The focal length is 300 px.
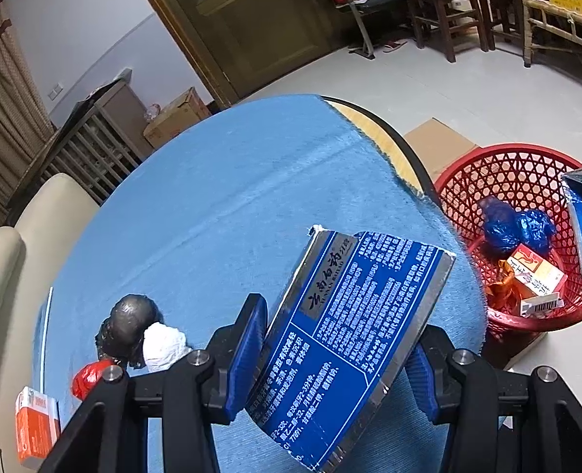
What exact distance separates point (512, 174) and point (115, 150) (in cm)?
225.5

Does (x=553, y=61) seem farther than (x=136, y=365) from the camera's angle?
Yes

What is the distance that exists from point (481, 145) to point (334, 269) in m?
1.198

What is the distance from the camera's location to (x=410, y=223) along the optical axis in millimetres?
243

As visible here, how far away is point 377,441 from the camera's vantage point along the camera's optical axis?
15.8 centimetres

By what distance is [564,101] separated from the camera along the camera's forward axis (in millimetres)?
849

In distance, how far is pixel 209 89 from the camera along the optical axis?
2.312m

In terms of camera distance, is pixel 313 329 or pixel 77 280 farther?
pixel 77 280

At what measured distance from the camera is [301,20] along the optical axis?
6.783 ft

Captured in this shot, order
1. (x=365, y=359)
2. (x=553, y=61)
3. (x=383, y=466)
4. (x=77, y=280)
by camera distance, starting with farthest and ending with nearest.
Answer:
(x=553, y=61), (x=77, y=280), (x=383, y=466), (x=365, y=359)

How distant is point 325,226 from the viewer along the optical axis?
28.8 cm

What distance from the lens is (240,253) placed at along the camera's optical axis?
0.326 m

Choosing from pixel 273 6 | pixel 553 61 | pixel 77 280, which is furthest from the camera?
pixel 273 6

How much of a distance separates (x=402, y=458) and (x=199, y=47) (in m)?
2.689

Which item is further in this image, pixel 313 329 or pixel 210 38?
pixel 210 38

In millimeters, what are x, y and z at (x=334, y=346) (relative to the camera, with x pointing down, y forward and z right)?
(38, 96, 14)

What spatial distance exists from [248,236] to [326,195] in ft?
0.323

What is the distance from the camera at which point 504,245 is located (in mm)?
315

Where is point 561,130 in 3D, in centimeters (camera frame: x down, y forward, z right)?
(-43.7, 79.4, 110.8)

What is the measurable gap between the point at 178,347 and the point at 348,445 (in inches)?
8.66

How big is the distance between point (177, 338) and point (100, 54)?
269.9 centimetres

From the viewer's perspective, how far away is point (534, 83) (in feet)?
3.280

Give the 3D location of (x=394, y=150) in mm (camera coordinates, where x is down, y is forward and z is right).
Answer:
(-95, 304, 113)
